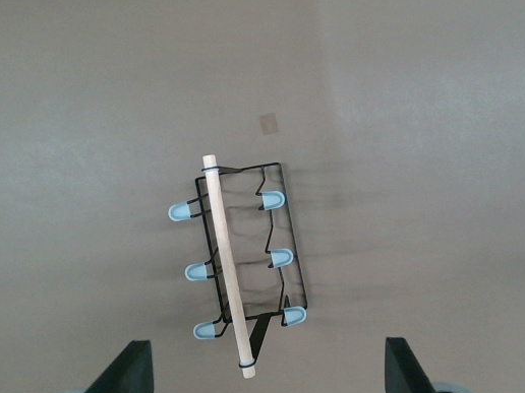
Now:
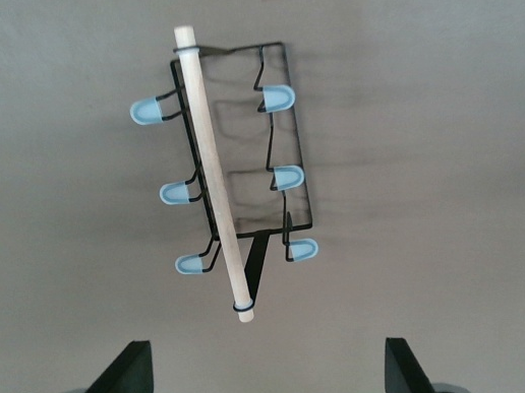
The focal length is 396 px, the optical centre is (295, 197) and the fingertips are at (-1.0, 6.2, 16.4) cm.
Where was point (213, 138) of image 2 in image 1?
[226, 228]
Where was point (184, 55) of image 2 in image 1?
[209, 172]
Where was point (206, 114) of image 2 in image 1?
[222, 211]
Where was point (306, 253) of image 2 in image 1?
[297, 318]
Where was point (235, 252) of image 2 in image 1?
[241, 316]
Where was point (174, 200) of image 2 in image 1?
[195, 277]
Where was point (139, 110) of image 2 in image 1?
[174, 210]
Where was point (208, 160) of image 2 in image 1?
[222, 244]
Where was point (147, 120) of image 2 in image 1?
[179, 217]
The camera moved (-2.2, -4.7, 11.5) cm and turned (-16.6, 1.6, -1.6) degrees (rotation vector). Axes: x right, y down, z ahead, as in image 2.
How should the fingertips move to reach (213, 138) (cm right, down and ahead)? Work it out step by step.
In image 1: (226, 228)
Lens distortion: small
Corrected for the turn = (226, 228) rotated by (16.6, -1.6, 1.6) degrees = (214, 110)
Shift in y = 110 - 138 = -28 px
Pixels from centre = 110 - 197 = -87 px
Depth = (focal length × move down - pixels from centre × move ahead) / shift = (396 × (-4.7) - (-87) × 11.5) / (-28) = (-1861.2 - (-1000.5)) / (-28) = -860.7 / (-28) = 30.7 cm
Right of the camera = (x - centre x) × depth / focal length = (213 - 295) × 30.7 / 396 = -6.4 cm
Down from the camera = (y - centre y) × depth / focal length = (138 - 197) × 30.7 / 396 = -4.6 cm
From the fingertips = (right, down, depth) - fingertips = (-6.4, -4.6, 30.7) - (-1.0, 6.2, 16.4) = (-5.4, -10.8, 14.3) cm
Between the fingers? no
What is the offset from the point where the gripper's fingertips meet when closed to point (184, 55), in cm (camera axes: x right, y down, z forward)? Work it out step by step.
In image 1: (209, 172)
Lens distortion: small
Corrected for the turn = (209, 172) rotated by (16.6, -1.6, 1.6) degrees = (194, 48)
Shift in x = 194 - 184 = 10 px
Pixels from centre = 194 - 295 = -101 px
Depth = (focal length × move right - pixels from centre × move ahead) / shift = (396 × (-2.2) - (-101) × 11.5) / 10 = (-871.2 - (-1161.5)) / 10 = 290.3 / 10 = 29.0 cm
Right of the camera = (x - centre x) × depth / focal length = (184 - 295) × 29.0 / 396 = -8.1 cm
Down from the camera = (y - centre y) × depth / focal length = (55 - 197) × 29.0 / 396 = -10.4 cm
From the fingertips = (right, down, depth) - fingertips = (-8.1, -10.4, 29.0) - (-1.0, 6.2, 16.4) = (-7.1, -16.6, 12.6) cm
Between the fingers? no
